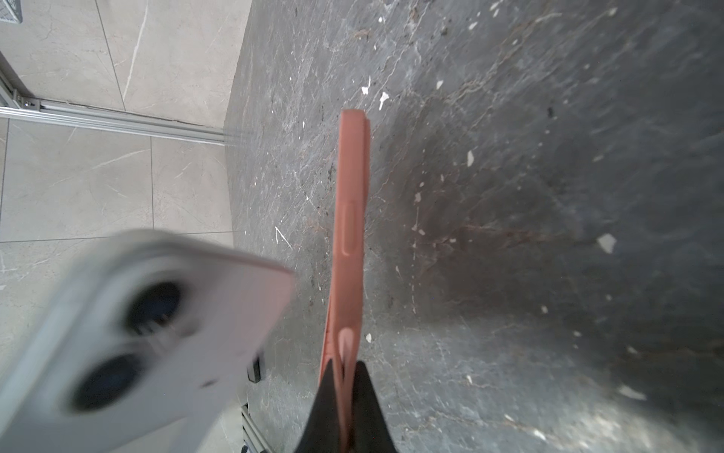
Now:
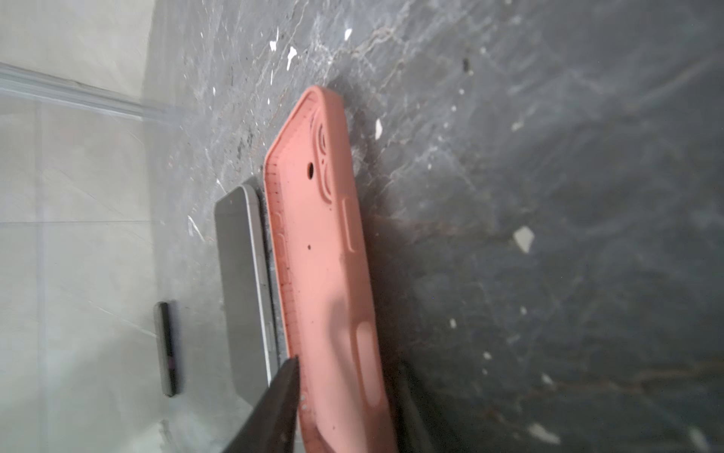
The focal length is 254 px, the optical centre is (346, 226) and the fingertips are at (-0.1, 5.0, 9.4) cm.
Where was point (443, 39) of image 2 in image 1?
[529, 92]
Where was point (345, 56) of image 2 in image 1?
[437, 101]
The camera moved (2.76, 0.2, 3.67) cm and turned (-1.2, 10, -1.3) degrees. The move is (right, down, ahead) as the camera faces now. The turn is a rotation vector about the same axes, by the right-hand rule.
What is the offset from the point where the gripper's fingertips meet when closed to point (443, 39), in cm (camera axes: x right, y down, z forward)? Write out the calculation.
Match in image 1: (529, 92)
Lens distortion: small
With the camera's turn undone = (529, 92) rotated by (1.2, -10, 1.3) degrees = (473, 102)
Shift in y = 102 - 39 = 63 px
Pixels from centre = 102 - 226 = -124 px
Depth = (focal length · move down - pixels from centre · move ahead) / shift = (254 · 0.2 - (-124) · 3.67) / 63 = (50.8 - (-455.08)) / 63 = 505.88 / 63 = 8.0 cm
Right of the camera ≈ 3.1 cm
Down from the camera ≈ -5.6 cm
From the fingertips = (right, down, depth) - fingertips = (3.1, -5.6, 8.0) - (-0.1, 5.0, 9.4) = (3.2, -10.6, -1.4) cm
Between the fingers? no
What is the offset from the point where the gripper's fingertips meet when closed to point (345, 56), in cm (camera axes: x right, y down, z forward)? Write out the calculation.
Match in image 1: (437, 101)
Lens distortion: small
With the camera's turn undone = (437, 101) rotated by (1.2, -10, 1.3) degrees = (393, 102)
Shift in x = 393 - 345 = 48 px
Pixels from centre = 393 - 346 = 47 px
Depth = (focal length · move right - pixels from centre · move ahead) / shift = (254 · 2.76 - 47 · 3.67) / 48 = (701.04 - 172.49) / 48 = 528.55 / 48 = 11.0 cm
Right of the camera ≈ 0.0 cm
Down from the camera ≈ -6.9 cm
From the fingertips = (right, down, depth) - fingertips = (0.0, -6.9, 11.0) - (-0.1, 5.0, 9.4) = (0.1, -11.9, 1.6) cm
Between the fingers? no
